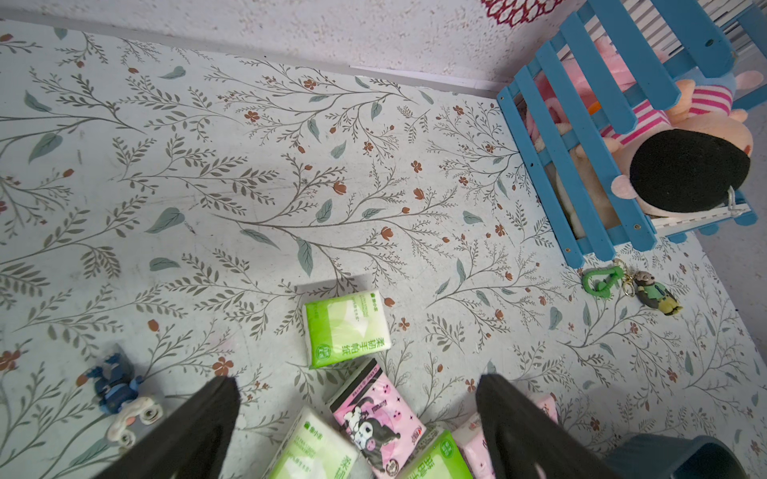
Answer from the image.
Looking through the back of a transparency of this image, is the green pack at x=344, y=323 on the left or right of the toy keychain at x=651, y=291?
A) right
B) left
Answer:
A
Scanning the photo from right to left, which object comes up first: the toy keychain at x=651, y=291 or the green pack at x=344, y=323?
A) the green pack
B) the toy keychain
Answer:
B
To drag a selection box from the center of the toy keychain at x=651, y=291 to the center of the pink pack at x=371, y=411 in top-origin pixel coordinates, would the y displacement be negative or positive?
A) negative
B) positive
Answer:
B
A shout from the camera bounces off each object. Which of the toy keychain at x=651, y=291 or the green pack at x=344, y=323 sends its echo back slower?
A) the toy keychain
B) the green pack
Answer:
A
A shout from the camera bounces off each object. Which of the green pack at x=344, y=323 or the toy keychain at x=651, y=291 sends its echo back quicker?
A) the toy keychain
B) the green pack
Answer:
B
